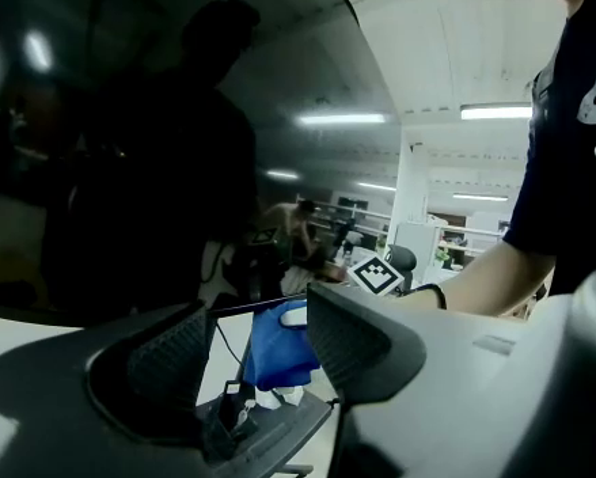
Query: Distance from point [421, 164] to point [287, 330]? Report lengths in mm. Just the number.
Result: 3980
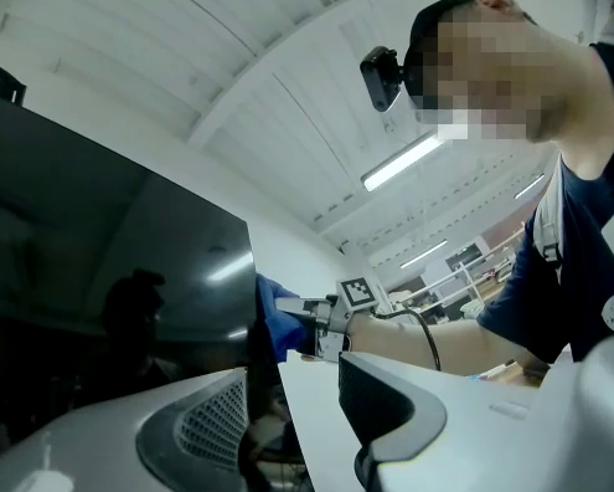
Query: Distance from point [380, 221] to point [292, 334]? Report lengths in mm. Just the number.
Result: 3030
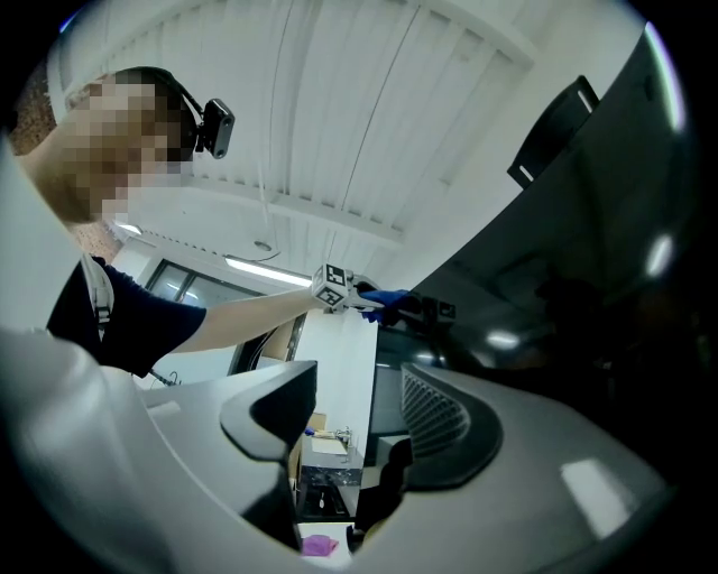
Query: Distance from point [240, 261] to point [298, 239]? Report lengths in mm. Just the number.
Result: 759
